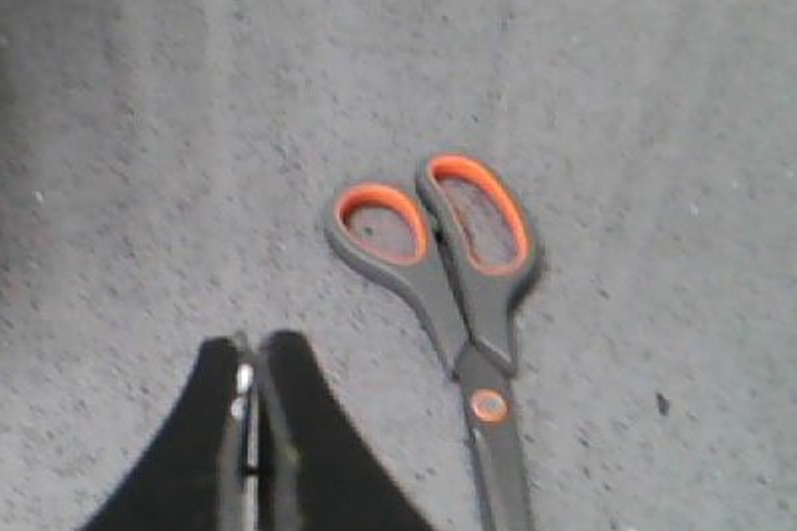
Operator: lateral offset of the scissors at (460, 294) from the gripper fingers?
A) right by 75mm
B) left by 75mm
Robot: A)
Operator: Say the depth of the scissors at (460, 294).
A) 356mm
B) 166mm
Robot: A)
